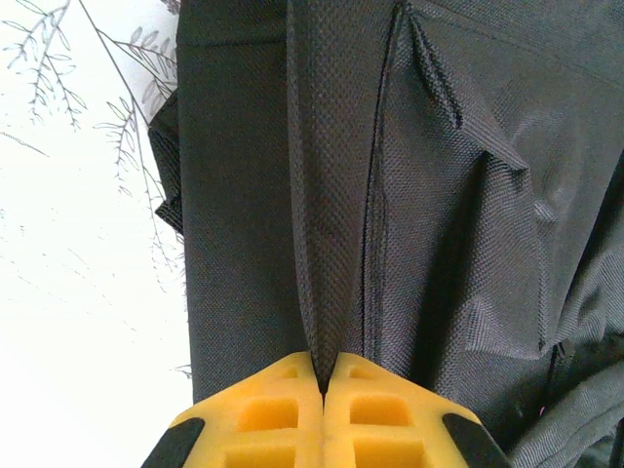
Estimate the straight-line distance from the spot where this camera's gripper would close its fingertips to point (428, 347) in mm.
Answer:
76

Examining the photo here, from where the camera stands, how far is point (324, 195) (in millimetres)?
88

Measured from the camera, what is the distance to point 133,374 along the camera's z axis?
16.5 centimetres

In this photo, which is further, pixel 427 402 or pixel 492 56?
pixel 492 56

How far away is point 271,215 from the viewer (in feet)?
0.402

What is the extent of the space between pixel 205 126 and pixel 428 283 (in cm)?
10.2

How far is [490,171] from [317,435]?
129 mm

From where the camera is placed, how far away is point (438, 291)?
0.504 feet

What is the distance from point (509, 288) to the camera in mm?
161

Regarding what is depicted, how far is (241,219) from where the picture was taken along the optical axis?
12.4 centimetres

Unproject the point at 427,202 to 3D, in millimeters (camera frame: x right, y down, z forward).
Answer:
(43, -12, 144)

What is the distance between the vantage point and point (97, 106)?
0.141 meters

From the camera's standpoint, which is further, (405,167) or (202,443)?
(405,167)

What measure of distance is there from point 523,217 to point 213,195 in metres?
0.128

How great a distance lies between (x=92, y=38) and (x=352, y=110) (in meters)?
0.109

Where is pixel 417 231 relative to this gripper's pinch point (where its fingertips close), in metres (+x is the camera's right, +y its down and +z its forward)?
(0.037, -0.035, 0.050)

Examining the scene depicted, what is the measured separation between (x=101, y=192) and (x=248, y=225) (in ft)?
0.218

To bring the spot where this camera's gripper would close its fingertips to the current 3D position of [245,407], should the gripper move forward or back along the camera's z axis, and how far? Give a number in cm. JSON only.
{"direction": "back", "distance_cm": 2.3}

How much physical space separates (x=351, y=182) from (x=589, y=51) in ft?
0.582

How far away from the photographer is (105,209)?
0.487 ft

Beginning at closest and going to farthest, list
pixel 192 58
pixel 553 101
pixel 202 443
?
pixel 202 443
pixel 192 58
pixel 553 101

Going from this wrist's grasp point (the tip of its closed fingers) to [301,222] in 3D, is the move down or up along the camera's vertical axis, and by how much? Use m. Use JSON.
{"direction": "up", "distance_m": 0.037}

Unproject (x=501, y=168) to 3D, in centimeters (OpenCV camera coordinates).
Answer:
(7.6, -2.7, 15.4)

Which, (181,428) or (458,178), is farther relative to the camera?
(458,178)

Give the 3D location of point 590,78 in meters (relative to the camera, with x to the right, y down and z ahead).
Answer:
(0.141, -0.080, 0.193)

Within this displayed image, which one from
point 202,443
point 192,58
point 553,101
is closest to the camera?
point 202,443

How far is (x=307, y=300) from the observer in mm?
89
